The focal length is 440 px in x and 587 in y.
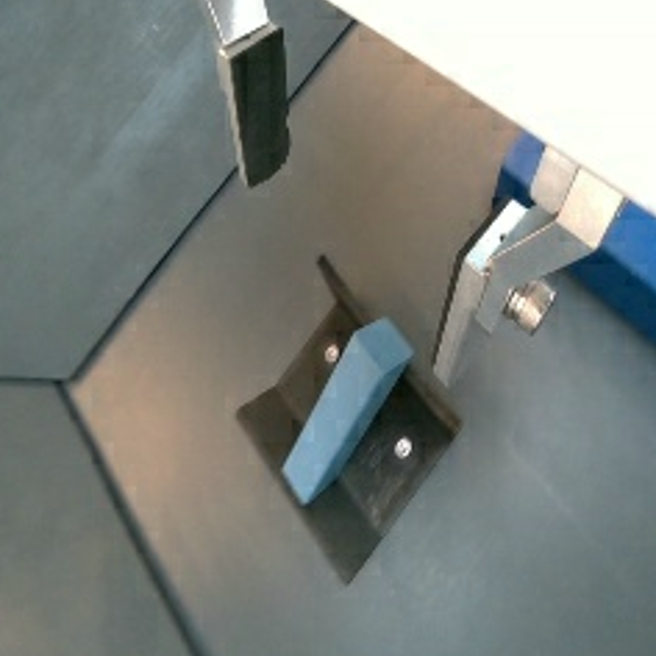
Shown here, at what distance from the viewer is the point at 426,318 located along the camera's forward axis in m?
0.339

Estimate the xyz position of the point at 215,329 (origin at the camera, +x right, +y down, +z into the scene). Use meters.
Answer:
(-0.097, 0.001, 0.376)

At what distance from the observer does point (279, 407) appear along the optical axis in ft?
1.104

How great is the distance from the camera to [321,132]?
0.391 m

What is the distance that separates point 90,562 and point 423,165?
35.5cm

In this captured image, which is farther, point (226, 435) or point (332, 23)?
point (332, 23)

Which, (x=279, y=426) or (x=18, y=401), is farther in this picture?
(x=18, y=401)

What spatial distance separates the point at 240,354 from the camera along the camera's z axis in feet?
1.202

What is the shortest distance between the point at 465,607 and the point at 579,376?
0.146 m

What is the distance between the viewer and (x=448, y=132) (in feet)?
1.195

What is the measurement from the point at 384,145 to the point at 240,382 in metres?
0.195

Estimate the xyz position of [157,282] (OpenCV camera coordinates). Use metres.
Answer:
(-0.157, -0.032, 0.398)

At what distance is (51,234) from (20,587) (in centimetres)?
20.6

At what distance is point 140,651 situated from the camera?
30.8 cm

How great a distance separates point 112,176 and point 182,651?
29.1 cm

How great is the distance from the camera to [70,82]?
0.343 metres

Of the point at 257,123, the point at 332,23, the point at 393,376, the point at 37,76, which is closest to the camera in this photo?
the point at 257,123

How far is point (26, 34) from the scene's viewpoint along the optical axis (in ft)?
1.073

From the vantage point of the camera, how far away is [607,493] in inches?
11.39

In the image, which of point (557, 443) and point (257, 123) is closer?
point (257, 123)

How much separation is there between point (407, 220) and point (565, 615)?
239 mm

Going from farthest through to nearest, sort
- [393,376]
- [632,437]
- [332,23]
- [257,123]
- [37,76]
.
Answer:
[332,23]
[37,76]
[632,437]
[393,376]
[257,123]

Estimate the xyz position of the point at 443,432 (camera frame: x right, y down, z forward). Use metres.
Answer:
(0.083, 0.056, 0.312)
